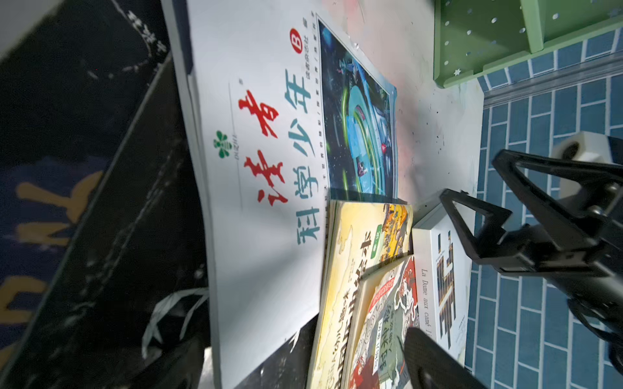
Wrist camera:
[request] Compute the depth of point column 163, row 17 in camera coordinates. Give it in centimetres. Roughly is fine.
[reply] around 9 cm
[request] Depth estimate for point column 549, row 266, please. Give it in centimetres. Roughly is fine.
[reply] around 17 cm
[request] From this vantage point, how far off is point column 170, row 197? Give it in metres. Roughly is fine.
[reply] around 0.09 m
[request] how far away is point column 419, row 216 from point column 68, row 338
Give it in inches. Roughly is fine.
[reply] around 15 in
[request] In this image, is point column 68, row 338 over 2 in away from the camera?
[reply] yes
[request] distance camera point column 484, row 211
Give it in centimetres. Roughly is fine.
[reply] around 24 cm
